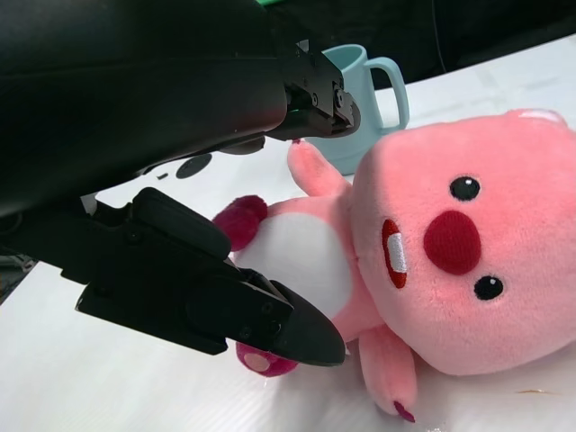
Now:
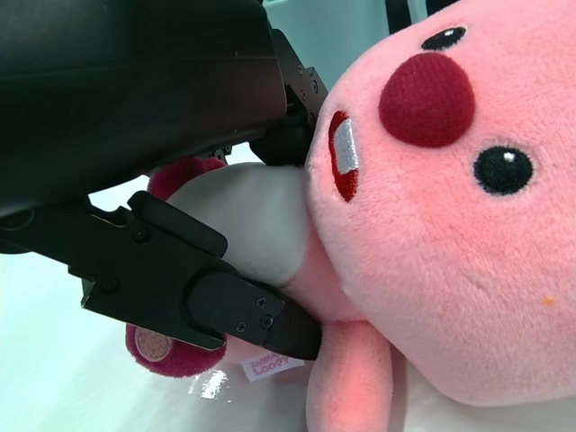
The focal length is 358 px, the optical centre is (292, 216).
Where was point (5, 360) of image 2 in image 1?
[135, 400]
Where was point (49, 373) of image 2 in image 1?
[180, 405]
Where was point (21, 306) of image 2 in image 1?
[128, 356]
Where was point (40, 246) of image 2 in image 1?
on the gripper
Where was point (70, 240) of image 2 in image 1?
on the gripper
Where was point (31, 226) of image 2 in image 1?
on the gripper
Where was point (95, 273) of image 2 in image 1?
on the gripper
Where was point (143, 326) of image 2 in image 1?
on the gripper
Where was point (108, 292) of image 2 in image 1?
on the gripper
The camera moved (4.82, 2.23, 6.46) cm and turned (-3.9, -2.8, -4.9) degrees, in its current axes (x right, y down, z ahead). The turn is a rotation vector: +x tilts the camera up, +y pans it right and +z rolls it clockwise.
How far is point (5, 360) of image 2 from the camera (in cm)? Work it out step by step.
Same point in image 1: (135, 400)
Lens distortion: small
Without the rotation = (135, 400) rotated by (3.9, 2.8, 4.9) degrees = (147, 354)
Disparity in x = 147 - 5 = 142 px
Pixels from centre = 147 - 292 = -145 px
Depth = (focal length * move right - pixels from centre * move ahead) / disparity = (358 * 4.82 - (-145) * 6.46) / 142 = (1725.56 - (-936.7)) / 142 = 2662.26 / 142 = 18.7 cm
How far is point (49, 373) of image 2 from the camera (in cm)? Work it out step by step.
Same point in image 1: (180, 405)
Lens distortion: small
Without the rotation = (180, 405) rotated by (3.9, 2.8, 4.9) degrees = (188, 364)
Disparity in x = 188 - 49 = 139 px
Pixels from centre = 188 - 292 = -104 px
Depth = (focal length * move right - pixels from centre * move ahead) / disparity = (358 * 4.82 - (-104) * 6.46) / 139 = (1725.56 - (-671.84)) / 139 = 2397.4 / 139 = 17.2 cm
